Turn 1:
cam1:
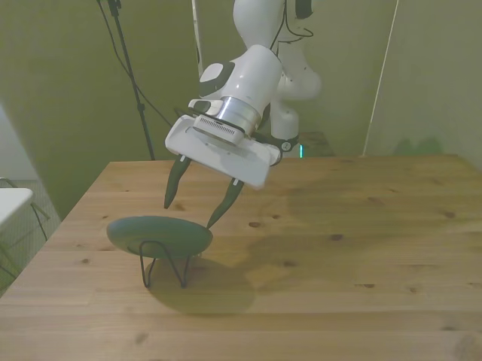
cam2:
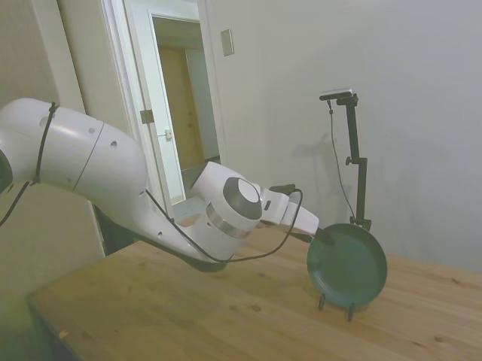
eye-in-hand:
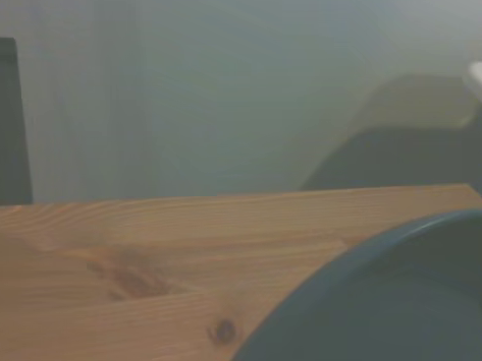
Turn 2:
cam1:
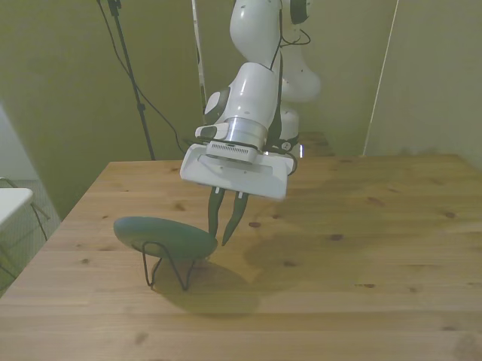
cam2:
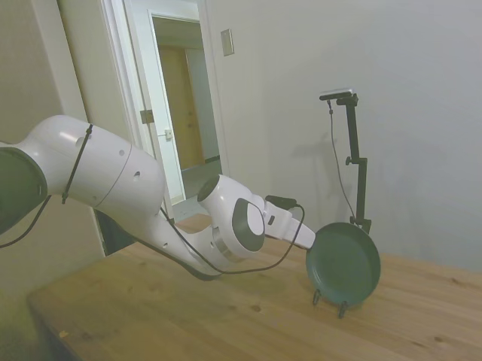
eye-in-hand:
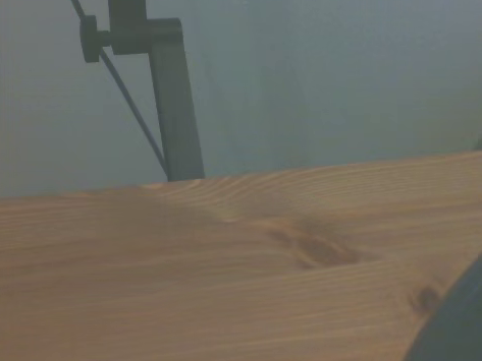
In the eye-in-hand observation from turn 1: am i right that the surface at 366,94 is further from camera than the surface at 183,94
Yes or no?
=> Yes
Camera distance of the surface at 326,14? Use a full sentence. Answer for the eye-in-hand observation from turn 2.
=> Judging by eye, the surface at 326,14 is 66.5 cm from the camera.
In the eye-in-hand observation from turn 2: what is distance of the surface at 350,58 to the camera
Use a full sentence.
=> Seen from the camera, the surface at 350,58 lies at a depth of 70.9 cm.
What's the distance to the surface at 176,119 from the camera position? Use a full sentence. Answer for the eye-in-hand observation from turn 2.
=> The camera is separated from the surface at 176,119 by 44.8 cm.
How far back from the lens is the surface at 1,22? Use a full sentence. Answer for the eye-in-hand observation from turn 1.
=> The camera is separated from the surface at 1,22 by 59.7 cm.
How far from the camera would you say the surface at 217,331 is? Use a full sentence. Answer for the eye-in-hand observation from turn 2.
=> Looking through the camera, the surface at 217,331 is about 30.6 cm away.
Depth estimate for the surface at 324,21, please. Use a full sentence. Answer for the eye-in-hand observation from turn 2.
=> From the lens, the surface at 324,21 is about 66.9 cm away.
